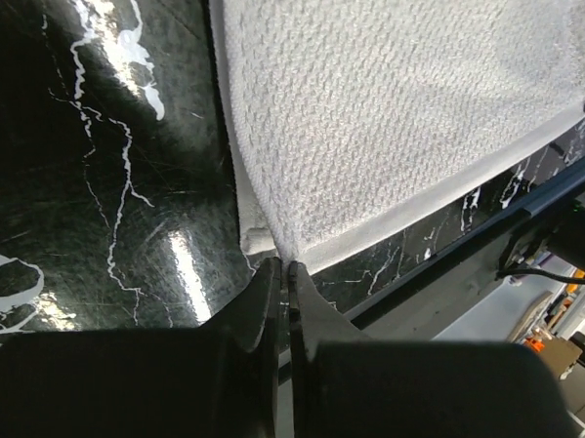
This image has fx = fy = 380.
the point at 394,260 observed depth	27cm
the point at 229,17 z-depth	11cm
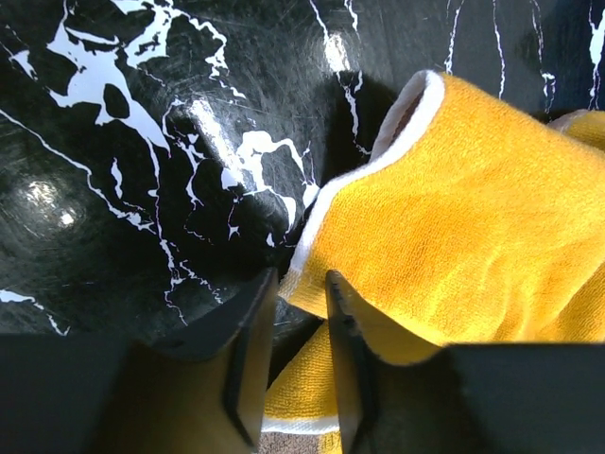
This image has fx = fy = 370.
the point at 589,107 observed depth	20cm
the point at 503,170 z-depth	14cm
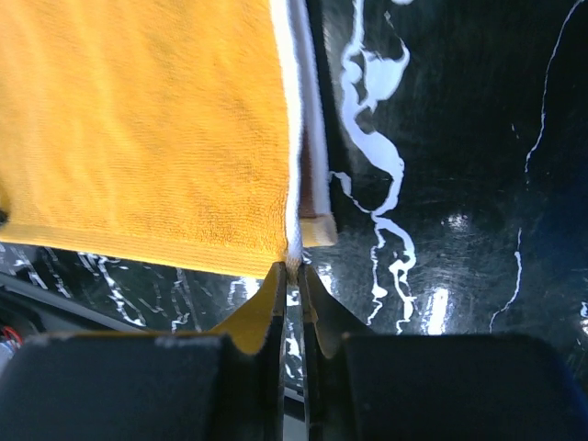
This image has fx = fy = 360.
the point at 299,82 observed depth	13cm
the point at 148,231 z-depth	20cm
